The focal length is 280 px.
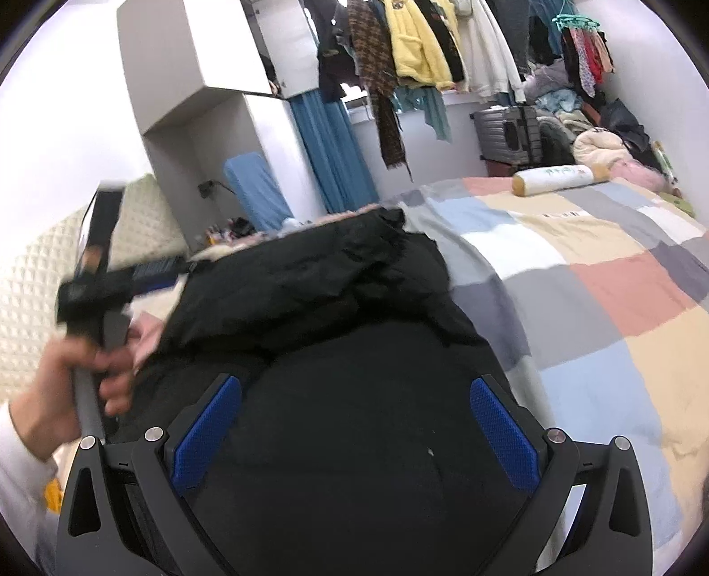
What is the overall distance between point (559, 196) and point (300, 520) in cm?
83.5

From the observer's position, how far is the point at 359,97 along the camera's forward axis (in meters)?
1.703

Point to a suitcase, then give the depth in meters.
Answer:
[507, 132], 1.298 meters

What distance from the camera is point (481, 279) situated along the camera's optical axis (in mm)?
386

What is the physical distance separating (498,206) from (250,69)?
149.8cm

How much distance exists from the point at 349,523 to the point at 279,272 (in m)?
0.287

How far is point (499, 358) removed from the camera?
25.5cm

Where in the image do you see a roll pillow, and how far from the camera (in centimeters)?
(557, 179), 57.5 centimeters

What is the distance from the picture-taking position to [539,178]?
0.585 m

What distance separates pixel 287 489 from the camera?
0.565ft

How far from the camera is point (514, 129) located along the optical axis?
1262mm

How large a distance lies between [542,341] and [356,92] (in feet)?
6.806

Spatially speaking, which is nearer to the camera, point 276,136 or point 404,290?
point 404,290

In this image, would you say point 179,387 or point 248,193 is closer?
point 179,387

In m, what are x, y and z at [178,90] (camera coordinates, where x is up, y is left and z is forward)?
(0.867, 0.759, 0.775)

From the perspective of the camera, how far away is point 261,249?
0.388 m

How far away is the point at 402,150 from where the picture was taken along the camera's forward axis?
4.129 ft

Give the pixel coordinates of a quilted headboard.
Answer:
(27, 284)

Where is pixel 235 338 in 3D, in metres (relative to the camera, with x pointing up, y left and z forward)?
(-0.066, 0.157, 0.337)

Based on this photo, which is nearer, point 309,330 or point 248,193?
point 309,330
